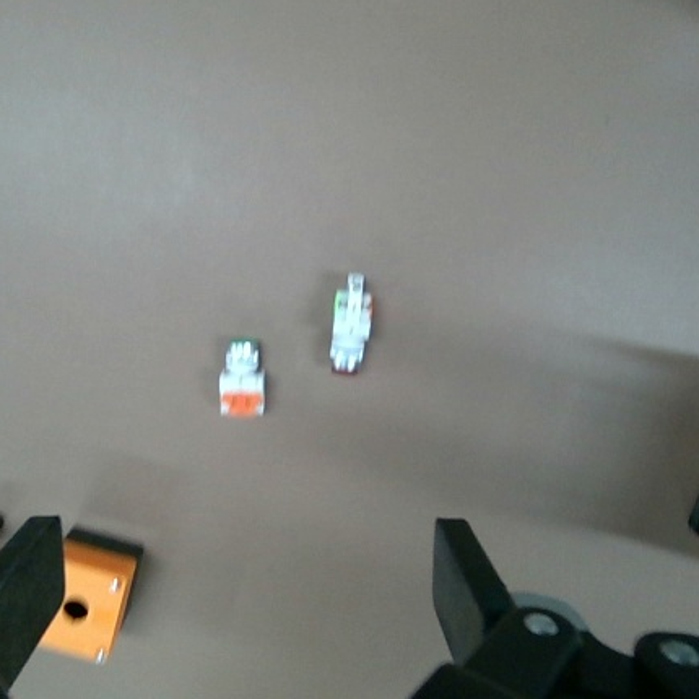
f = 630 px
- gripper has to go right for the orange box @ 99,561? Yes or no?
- No
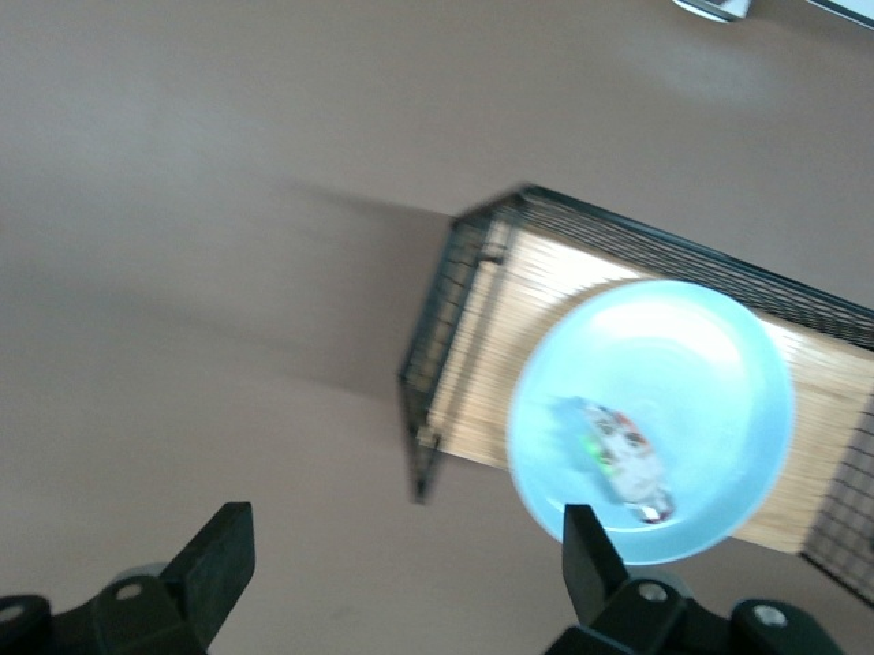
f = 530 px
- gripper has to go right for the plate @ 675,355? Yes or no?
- Yes
